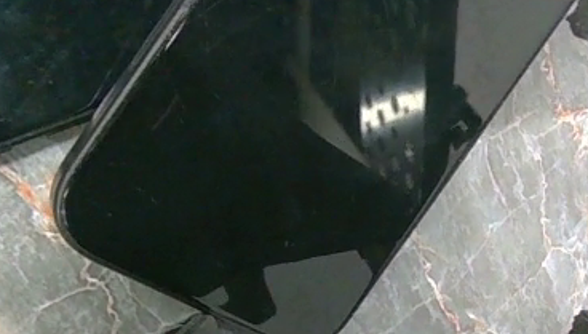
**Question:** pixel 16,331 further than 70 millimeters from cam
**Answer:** yes

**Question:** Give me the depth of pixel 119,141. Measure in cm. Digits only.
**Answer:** 13

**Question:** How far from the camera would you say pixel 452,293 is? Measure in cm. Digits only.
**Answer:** 18

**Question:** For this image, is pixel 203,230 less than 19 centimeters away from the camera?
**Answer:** yes

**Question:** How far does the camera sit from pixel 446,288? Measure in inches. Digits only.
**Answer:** 7

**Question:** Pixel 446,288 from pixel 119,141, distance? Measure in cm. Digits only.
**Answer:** 9

